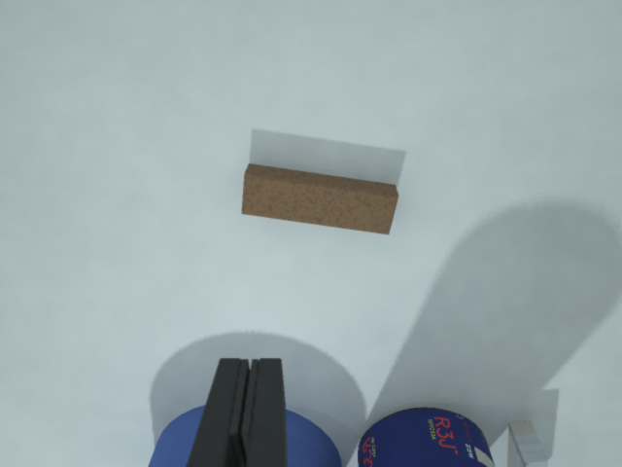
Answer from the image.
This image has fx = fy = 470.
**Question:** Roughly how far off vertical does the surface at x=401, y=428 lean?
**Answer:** Roughly 0 degrees.

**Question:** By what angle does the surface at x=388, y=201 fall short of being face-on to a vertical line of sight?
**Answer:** Roughly 1 degree.

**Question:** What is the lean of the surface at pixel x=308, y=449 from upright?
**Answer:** Roughly 0 degrees.

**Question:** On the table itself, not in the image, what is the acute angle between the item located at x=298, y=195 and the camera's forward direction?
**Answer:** Roughly 86 degrees.

